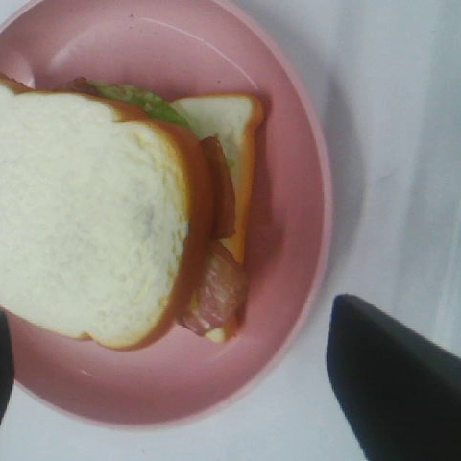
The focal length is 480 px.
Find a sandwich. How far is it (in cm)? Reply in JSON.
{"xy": [69, 206], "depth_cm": 19.7}
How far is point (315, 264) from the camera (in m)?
0.185
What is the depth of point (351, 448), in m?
0.215
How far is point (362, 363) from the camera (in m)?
0.102
